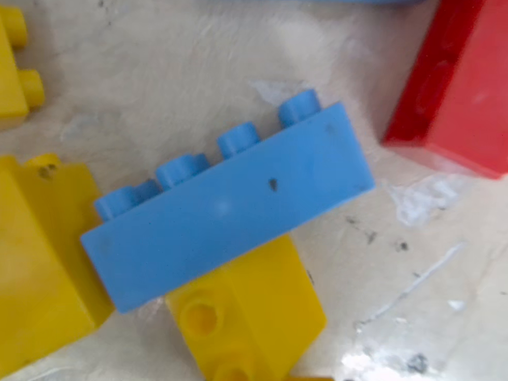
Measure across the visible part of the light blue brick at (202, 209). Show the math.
Real span ≈ 6.2 cm
Edge pixels: (94, 266), (353, 132)
Apparent span = sqrt((353 - 94)^2 + (266 - 132)^2) = 292 px
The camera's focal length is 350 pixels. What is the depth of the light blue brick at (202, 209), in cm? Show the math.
Depth = focal length * real span / apparent span = 350 * 6.2 / 292 = 7.4 cm
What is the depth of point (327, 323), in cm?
11.1
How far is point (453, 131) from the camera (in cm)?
7.5
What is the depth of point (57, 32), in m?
0.098
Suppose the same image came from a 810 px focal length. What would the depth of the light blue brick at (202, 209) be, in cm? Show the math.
Depth = focal length * real span / apparent span = 810 * 6.2 / 292 = 17.2 cm
